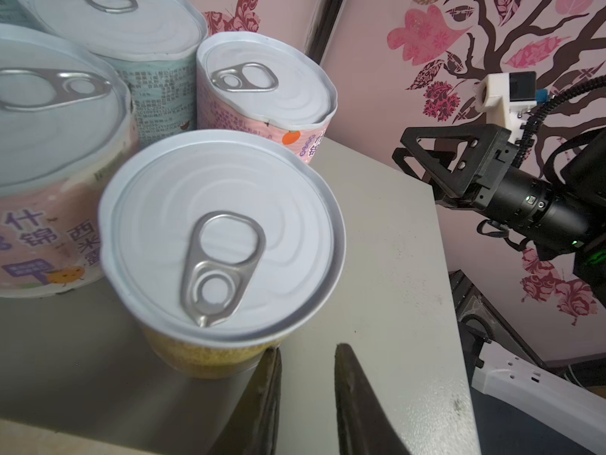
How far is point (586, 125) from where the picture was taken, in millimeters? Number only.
441

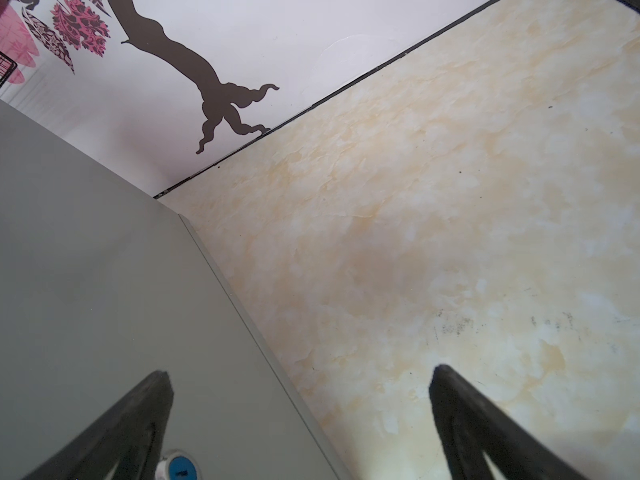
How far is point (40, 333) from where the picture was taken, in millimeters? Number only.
133

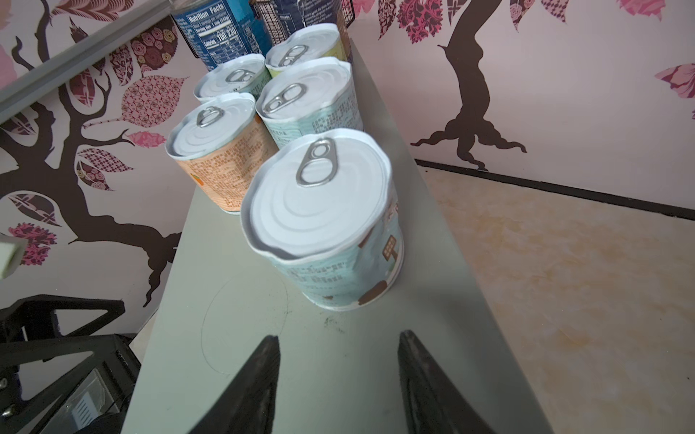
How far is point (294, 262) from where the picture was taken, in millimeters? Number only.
93

